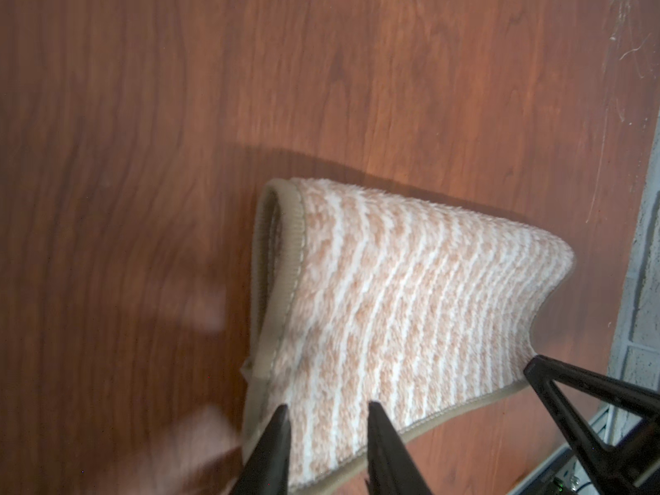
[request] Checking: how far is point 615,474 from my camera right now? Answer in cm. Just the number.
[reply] 16.3
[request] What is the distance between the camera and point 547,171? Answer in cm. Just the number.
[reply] 22.9
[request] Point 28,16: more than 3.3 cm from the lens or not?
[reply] yes
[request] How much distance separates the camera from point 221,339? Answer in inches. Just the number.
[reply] 3.9
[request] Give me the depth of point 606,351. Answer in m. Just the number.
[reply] 0.427
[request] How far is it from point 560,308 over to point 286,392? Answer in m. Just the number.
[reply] 0.320
